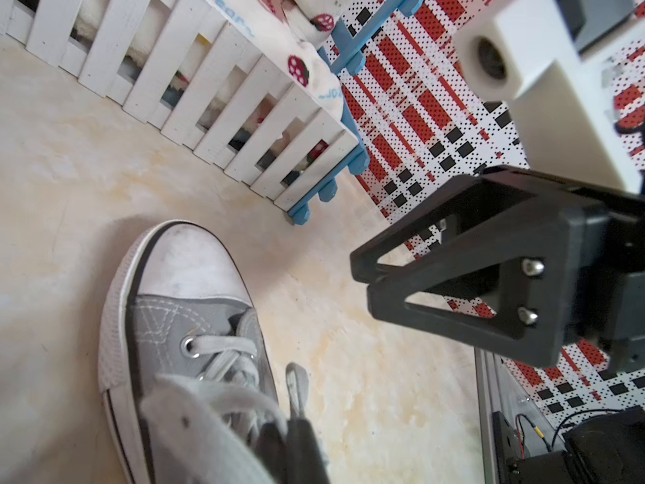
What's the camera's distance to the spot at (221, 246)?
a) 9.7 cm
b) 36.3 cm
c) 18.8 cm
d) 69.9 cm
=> c) 18.8 cm
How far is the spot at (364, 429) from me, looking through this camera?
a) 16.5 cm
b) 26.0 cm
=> b) 26.0 cm
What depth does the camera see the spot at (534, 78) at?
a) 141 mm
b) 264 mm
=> a) 141 mm
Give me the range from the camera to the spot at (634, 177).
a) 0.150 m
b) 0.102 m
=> a) 0.150 m
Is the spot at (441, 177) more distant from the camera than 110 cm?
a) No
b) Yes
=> a) No
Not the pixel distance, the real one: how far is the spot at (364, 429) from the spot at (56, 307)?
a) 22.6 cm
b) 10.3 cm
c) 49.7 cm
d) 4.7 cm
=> a) 22.6 cm
